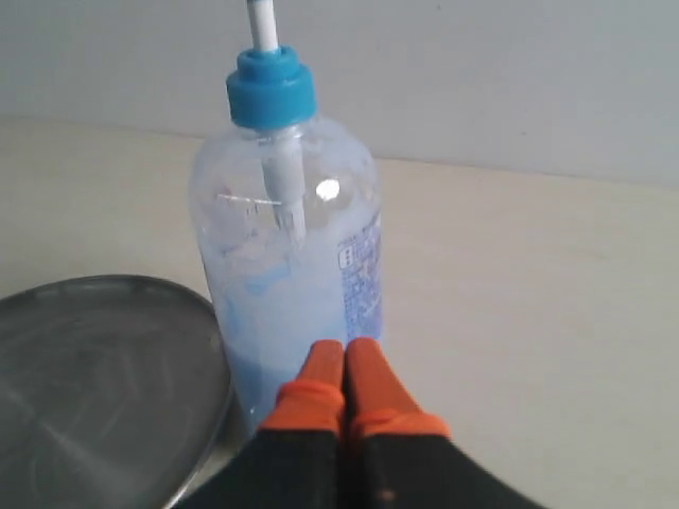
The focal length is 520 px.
- Lateral offset, tool tip to the bottle? Answer in centimeters. Reply in plain English.
- 2.1 centimetres to the left, roughly.
- What is the depth gap between the gripper fingertips and the bottle, along the approach direction only? Answer in centimeters. Reply in plain English.
- Estimated 9.6 centimetres.
- How should the TCP move vertically in its camera image, up or down, to point straight at the bottle? Reply in plain English.
- Up, toward the bottle.
